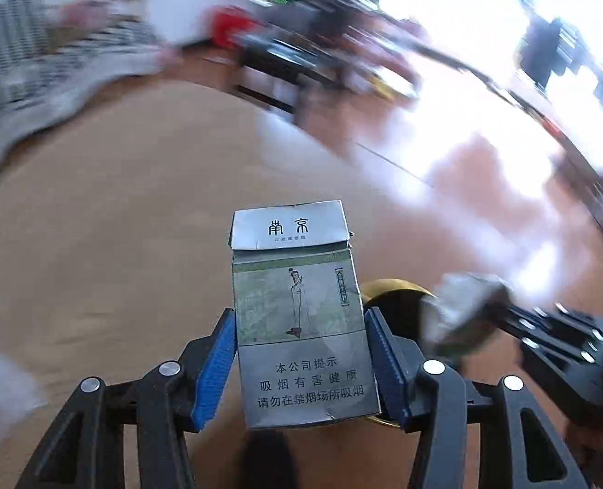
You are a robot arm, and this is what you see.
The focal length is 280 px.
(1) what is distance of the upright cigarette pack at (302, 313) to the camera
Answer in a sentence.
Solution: The camera sees the upright cigarette pack at (302, 313) at a depth of 110 mm.
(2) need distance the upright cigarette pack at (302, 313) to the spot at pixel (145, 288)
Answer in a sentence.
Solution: In the real scene, the upright cigarette pack at (302, 313) and the spot at pixel (145, 288) are separated by 174 mm, point to point.
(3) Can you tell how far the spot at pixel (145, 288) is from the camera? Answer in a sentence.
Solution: The range from the camera to the spot at pixel (145, 288) is 218 mm.
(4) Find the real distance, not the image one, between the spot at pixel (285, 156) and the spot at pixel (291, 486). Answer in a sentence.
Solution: Measured point to point, the spot at pixel (285, 156) and the spot at pixel (291, 486) are 347 mm apart.
